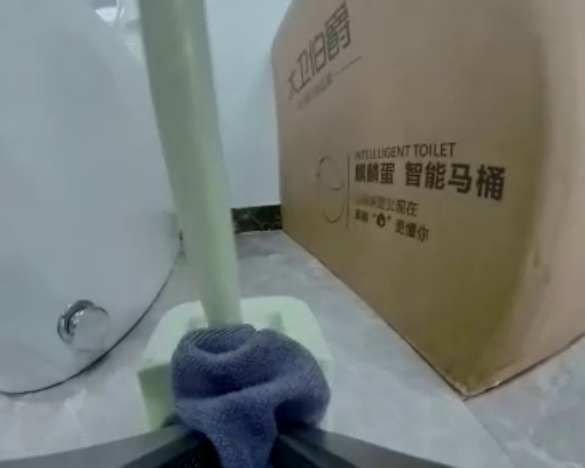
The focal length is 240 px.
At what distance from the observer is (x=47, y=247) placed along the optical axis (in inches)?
6.25

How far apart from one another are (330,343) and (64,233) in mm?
315

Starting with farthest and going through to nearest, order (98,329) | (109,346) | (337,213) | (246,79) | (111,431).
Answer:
(246,79) → (337,213) → (109,346) → (98,329) → (111,431)

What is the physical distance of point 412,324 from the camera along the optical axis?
265mm

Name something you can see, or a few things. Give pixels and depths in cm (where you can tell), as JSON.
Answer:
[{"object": "holder", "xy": [300, 321]}, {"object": "brush handle", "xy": [186, 130]}, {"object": "dark blue cloth", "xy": [247, 375], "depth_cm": 7.4}]

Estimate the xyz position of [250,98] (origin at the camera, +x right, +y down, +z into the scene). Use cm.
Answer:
(-12.3, -45.9, 79.7)

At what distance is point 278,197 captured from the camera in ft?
2.964

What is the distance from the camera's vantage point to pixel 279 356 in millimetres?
85

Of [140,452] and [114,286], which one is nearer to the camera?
[140,452]

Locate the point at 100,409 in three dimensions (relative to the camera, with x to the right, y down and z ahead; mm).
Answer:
(-176, 154, 139)

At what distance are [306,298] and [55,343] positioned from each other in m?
0.346

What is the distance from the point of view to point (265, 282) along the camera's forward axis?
0.442m

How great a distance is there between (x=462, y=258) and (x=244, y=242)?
24.34 inches

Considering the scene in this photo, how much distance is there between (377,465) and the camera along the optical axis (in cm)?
5.1

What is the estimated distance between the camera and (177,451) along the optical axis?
0.166ft

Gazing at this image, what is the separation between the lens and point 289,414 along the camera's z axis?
75 mm

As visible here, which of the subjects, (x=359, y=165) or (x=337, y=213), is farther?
(x=337, y=213)

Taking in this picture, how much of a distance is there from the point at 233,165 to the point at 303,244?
0.388 metres
